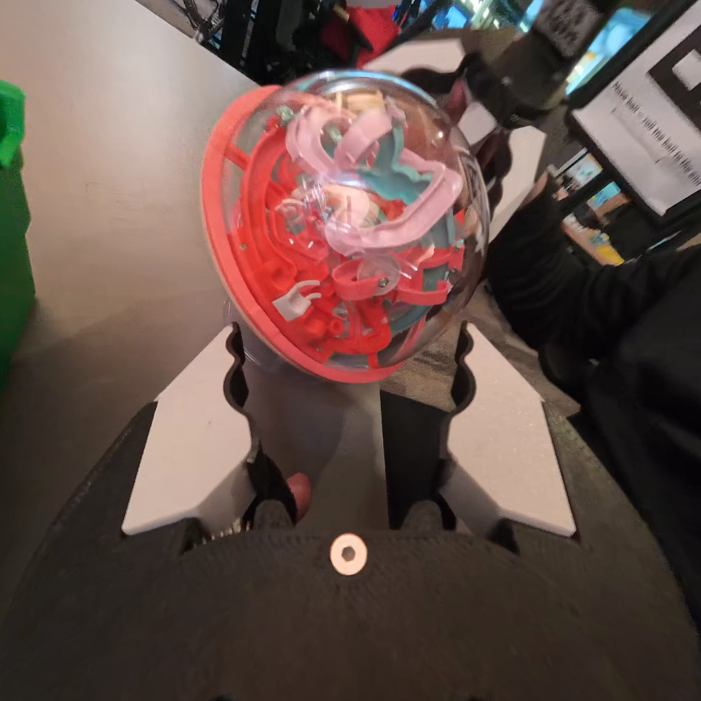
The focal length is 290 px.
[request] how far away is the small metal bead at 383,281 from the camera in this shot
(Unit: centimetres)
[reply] About 12.0 centimetres.
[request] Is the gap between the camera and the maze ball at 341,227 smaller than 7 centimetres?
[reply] No.
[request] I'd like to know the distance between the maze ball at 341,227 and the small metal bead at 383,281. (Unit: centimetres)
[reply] About 2.7 centimetres.
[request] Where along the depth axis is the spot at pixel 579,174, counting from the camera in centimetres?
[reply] About 244.7 centimetres.
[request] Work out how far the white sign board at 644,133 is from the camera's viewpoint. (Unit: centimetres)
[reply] About 42.3 centimetres.
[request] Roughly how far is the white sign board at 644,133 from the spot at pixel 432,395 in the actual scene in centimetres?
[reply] About 111.8 centimetres.
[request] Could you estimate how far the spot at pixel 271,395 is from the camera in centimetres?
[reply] About 20.7 centimetres.
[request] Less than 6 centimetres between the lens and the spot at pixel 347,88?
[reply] No.
